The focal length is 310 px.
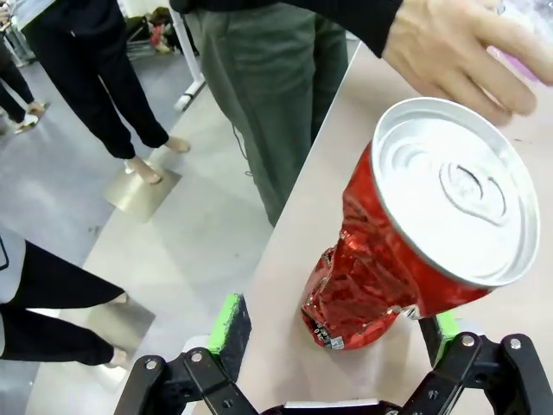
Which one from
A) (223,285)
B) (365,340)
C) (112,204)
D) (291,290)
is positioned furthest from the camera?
(112,204)

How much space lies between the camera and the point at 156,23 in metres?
2.058

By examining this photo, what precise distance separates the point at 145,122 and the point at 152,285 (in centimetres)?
69.4

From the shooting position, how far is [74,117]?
1.926 meters

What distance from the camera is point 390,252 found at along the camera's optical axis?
0.199 ft

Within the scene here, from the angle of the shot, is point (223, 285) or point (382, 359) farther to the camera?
point (223, 285)

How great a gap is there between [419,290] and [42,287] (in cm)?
87.1

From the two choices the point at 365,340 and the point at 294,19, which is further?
the point at 294,19

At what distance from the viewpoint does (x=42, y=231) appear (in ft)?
4.583

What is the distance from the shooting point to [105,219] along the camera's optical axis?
4.482ft

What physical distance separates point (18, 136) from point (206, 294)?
94.95 inches

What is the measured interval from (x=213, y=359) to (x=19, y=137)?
299.7 centimetres

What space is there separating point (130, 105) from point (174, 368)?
125.4 cm

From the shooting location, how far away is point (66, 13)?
624mm

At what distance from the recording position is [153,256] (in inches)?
47.84

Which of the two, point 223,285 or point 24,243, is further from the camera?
point 223,285

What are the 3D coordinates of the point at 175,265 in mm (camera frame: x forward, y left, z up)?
(1179, 397, -211)

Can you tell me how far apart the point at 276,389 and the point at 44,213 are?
1883 millimetres

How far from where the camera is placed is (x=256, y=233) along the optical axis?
1212mm

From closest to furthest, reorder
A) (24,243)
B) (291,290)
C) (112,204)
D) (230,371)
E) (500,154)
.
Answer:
(500,154)
(230,371)
(291,290)
(24,243)
(112,204)

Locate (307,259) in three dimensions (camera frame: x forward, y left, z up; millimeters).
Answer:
(184, -18, -28)

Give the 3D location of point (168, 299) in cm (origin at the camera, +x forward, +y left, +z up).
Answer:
(110.3, 40.7, -32.9)

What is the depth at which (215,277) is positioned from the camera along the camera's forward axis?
3.726ft
